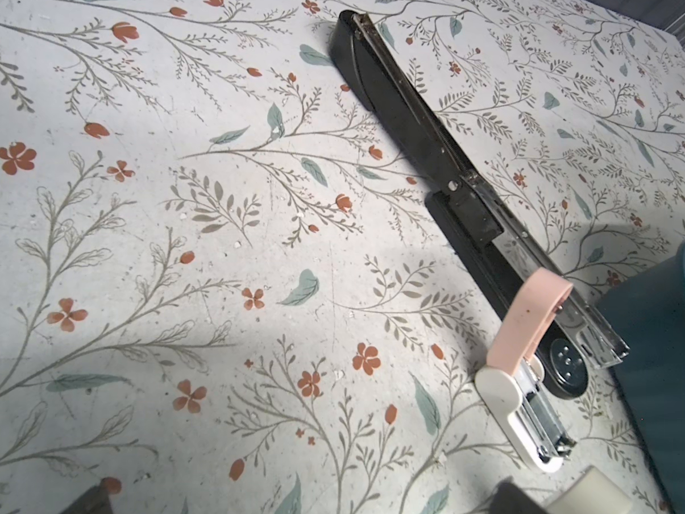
Q1. The long black stapler near 491,240 remains still. In the picture, must the small pink stapler near 510,376 travel down or up to get to it?
A1. Up.

Q2. is the long black stapler near 491,240 on the left or right of the robot's hand in this shot?
A2. Right.

Q3. From the camera's view, does the small pink stapler near 510,376 sit left or right of the gripper?
A3. Right.

Q4. Would going 4.5 cm forward take the gripper's fingertips beyond the small pink stapler near 510,376?
A4. No.

